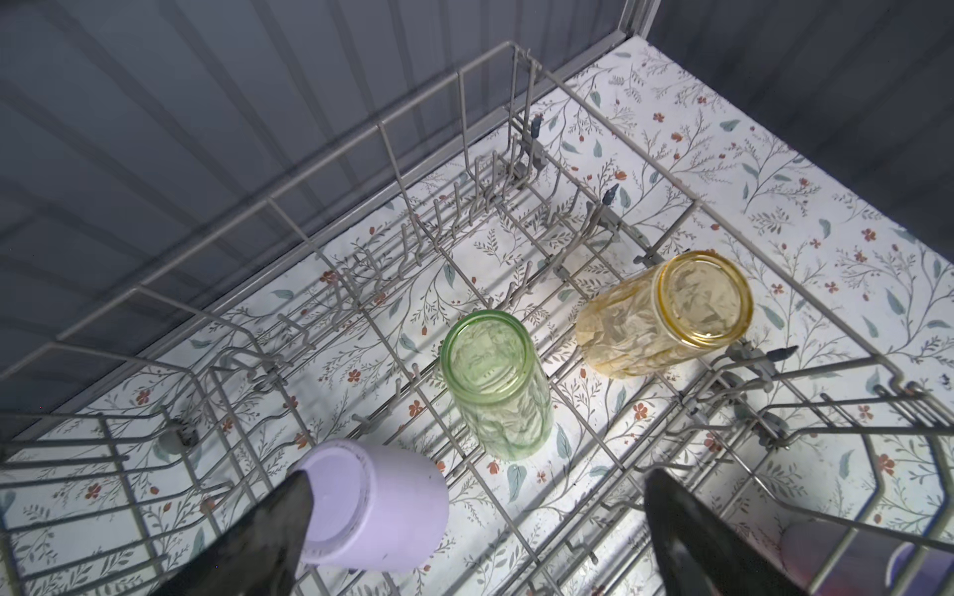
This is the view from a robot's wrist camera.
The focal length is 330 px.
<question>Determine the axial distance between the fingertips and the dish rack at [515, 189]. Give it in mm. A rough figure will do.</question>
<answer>~358 millimeters</answer>
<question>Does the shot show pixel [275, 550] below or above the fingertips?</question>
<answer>below</answer>
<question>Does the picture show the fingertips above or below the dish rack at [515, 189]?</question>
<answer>below</answer>
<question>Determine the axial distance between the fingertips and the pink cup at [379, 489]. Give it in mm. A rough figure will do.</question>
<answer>~64 millimeters</answer>
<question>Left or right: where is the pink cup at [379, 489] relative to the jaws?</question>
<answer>left</answer>
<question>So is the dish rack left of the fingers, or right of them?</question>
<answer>right</answer>
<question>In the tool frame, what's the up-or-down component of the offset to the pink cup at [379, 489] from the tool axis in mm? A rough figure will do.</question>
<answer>down: 94 millimeters</answer>
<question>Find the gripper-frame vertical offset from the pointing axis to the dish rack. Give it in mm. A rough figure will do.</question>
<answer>up: 14 millimeters</answer>
